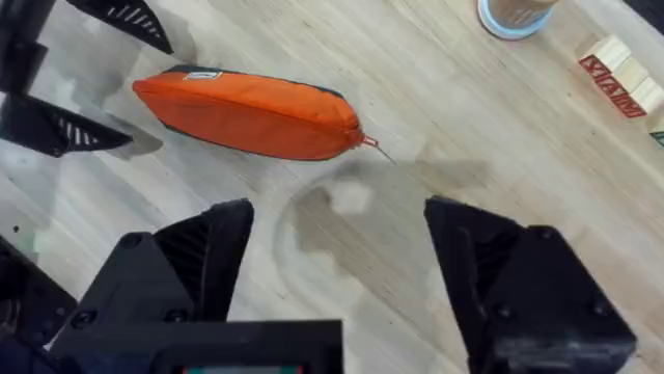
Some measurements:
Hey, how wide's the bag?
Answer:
0.081m
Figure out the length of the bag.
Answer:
0.236m
